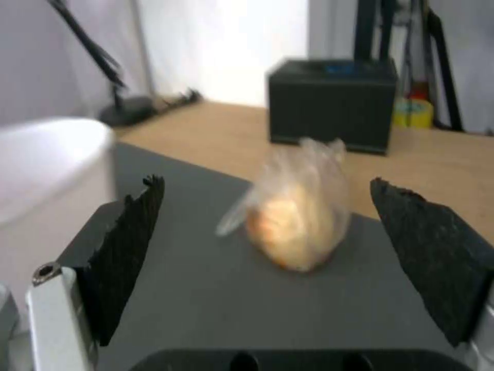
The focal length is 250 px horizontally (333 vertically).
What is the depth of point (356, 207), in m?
0.321
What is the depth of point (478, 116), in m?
2.165
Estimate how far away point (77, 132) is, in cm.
34.7
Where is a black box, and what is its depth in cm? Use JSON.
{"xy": [331, 103], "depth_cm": 40.6}
